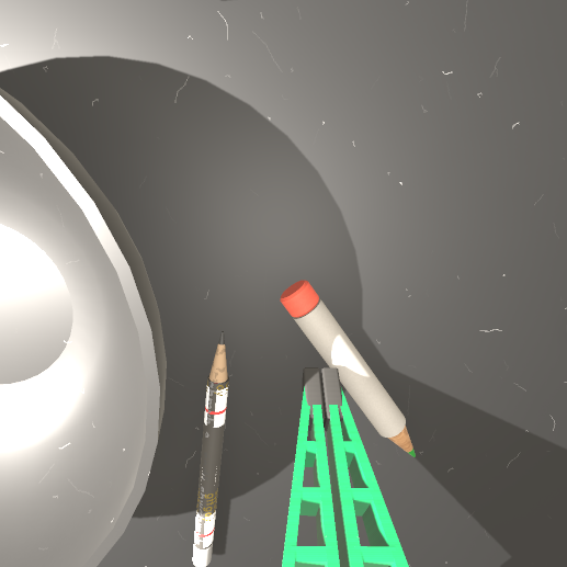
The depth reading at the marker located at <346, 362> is 13.1 cm.
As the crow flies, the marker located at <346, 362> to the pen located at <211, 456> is 7.2 cm.
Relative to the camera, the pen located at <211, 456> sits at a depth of 14.4 cm.
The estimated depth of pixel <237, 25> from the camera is 11.2 cm.
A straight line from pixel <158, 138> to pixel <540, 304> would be 17.1 cm long.
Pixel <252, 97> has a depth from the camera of 11.8 cm.
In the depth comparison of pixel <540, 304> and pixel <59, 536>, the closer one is pixel <59, 536>.
